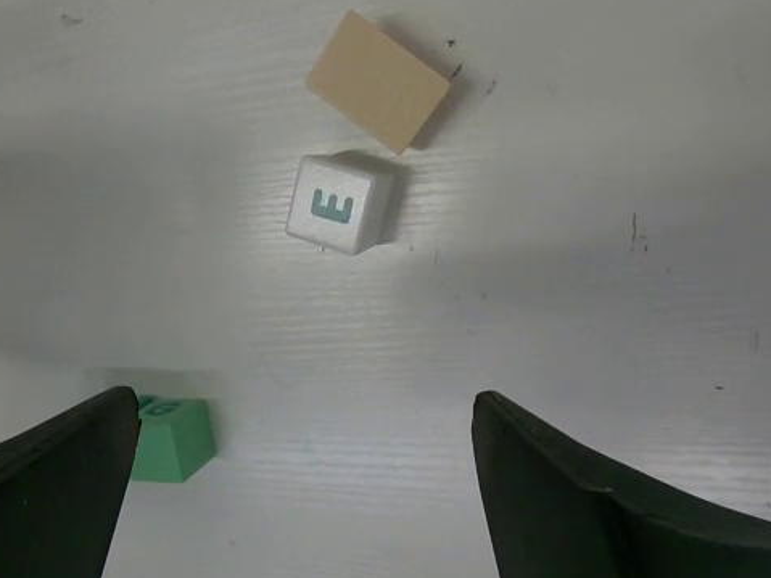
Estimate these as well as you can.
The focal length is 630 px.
If I want to set a napkin beside the tan block seen at <364, 74> on the side away from the teal-green cube seen at <177, 441>, which side of the tan block seen at <364, 74> is that in the image, right or left? Answer: right
Suppose the robot is aiming for the teal-green cube seen at <177, 441> but is positioned above the tan block seen at <364, 74> by mistake. To fix this, should it move left or right? Answer: left
If detections are sorted by top-left-origin y in ascending order, which comes first, the tan block seen at <364, 74> or the teal-green cube seen at <177, 441>? Answer: the tan block
